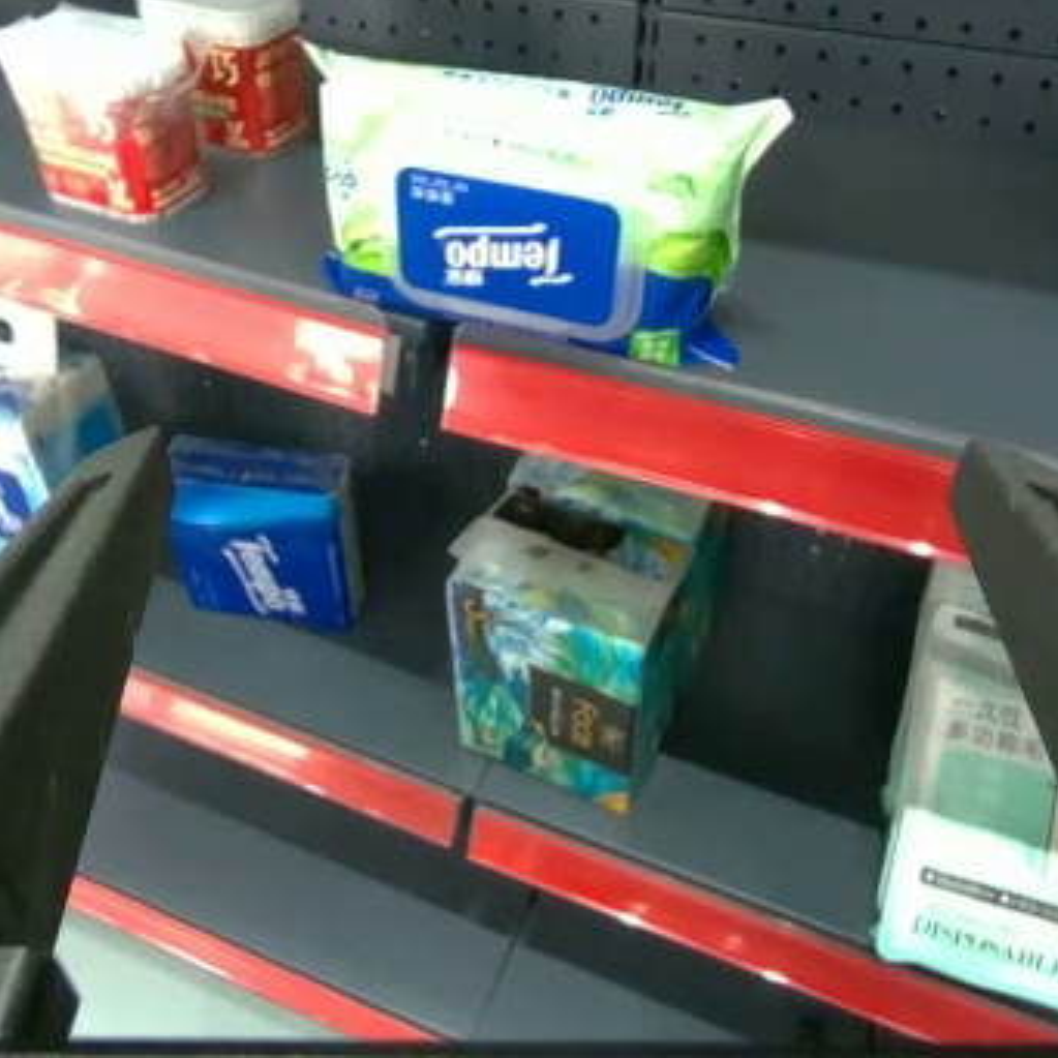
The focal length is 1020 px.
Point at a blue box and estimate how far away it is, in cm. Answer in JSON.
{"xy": [262, 516], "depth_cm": 72.1}
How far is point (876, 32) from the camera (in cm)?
56.5
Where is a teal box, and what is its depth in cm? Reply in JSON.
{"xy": [7, 423], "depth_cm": 70.1}
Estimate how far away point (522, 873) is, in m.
0.679
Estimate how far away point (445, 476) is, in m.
0.880
